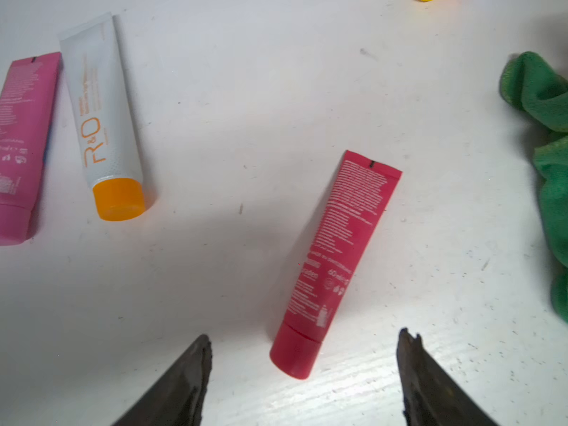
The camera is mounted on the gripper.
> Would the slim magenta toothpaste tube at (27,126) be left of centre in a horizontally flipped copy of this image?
no
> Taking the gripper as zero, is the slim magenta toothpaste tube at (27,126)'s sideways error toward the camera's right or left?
left
